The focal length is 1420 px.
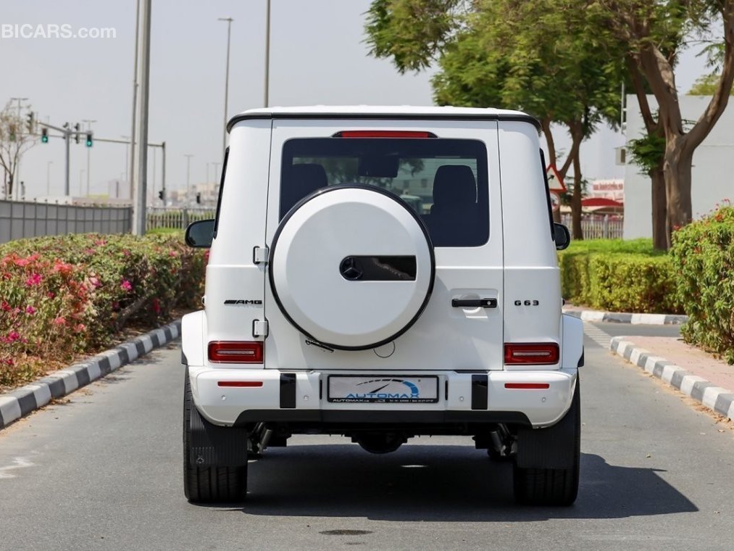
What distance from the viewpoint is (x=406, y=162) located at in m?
6.97

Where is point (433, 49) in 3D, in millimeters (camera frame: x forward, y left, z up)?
(40970, -1922, 6508)

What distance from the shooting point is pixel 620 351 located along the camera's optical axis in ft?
57.0

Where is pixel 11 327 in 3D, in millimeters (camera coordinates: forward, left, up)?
(12799, 3185, -464)

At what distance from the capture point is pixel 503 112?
6941 mm

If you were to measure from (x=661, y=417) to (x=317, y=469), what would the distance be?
3.96 metres

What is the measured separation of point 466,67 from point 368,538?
3402 centimetres

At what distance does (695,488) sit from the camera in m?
8.05

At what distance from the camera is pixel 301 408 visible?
6746 millimetres

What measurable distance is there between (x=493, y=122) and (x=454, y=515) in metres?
1.96

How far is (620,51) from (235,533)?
77.5 ft

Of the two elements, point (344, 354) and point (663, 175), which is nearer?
point (344, 354)

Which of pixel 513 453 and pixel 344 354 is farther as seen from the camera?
pixel 513 453

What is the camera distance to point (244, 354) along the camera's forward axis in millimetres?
6794

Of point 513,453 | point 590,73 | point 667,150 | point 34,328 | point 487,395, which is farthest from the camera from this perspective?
point 590,73

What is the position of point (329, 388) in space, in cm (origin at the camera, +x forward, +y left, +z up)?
(676, 18, -54)

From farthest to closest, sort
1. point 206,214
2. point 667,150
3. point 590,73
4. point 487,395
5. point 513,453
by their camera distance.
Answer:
point 206,214 → point 590,73 → point 667,150 → point 513,453 → point 487,395

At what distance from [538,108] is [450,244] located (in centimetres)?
3287

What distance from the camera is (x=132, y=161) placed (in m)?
58.2

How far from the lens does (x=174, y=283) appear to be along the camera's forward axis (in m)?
20.2

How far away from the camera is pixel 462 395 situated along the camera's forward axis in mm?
6754

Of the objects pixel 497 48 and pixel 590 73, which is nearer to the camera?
pixel 497 48

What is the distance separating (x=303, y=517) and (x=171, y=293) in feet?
42.2
